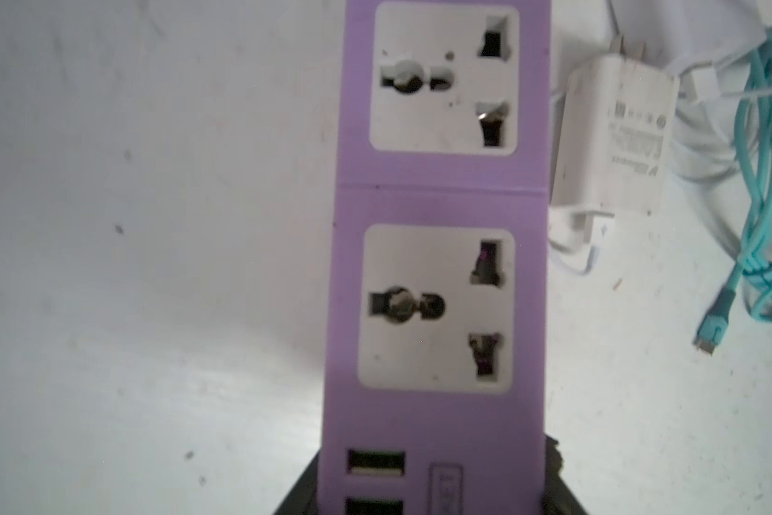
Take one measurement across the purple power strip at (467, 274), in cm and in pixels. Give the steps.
Physical size ≈ 4.3 cm
Edge pixels: (330, 271), (546, 276)
Size in the image = √((546 - 330)² + (276 - 271)²) = 216 px
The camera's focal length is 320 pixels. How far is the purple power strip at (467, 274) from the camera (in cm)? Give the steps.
Distance = focal length × physical size / size in the image = 320 × 4.3 / 216 = 6.4 cm
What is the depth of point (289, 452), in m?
0.14
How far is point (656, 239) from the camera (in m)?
0.18
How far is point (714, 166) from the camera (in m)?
0.18
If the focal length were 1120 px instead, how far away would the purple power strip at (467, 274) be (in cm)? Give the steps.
Distance = focal length × physical size / size in the image = 1120 × 4.3 / 216 = 22.3 cm
